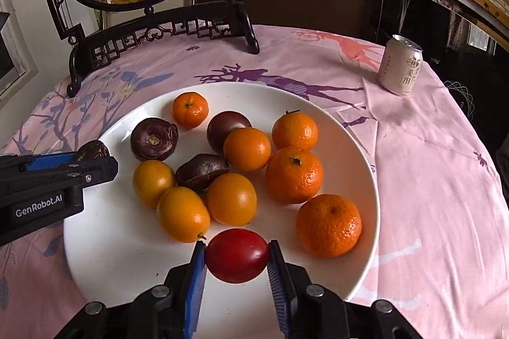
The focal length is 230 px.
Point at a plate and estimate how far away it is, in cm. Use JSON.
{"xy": [119, 253], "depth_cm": 16.4}
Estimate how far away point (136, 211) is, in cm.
18.7
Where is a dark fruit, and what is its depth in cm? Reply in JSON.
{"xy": [155, 137], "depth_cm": 18.4}
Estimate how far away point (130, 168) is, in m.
0.211
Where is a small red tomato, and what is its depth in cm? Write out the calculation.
Location: (236, 255)
Opposite edges: (236, 228), (236, 283)
Apparent size = 283 − 228 = 55 px
Physical size ≈ 2.8 cm
Distance = focal length × physical size ÷ apparent size = 230 × 2.8 ÷ 55 = 11.7 cm
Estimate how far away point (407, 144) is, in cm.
21.5
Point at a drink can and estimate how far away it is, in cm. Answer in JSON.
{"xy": [402, 59], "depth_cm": 23.8}
